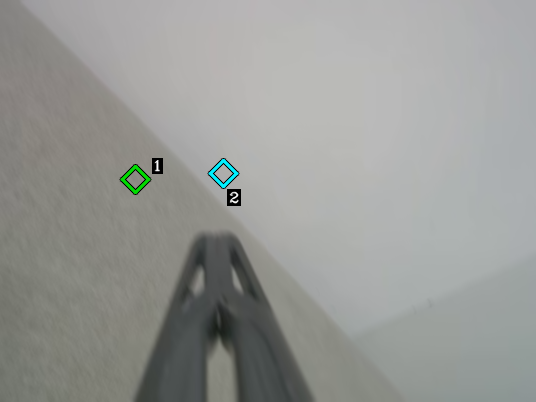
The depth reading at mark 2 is 643 millimetres.
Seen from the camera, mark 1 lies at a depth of 323 millimetres.
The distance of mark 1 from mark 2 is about 324 millimetres.
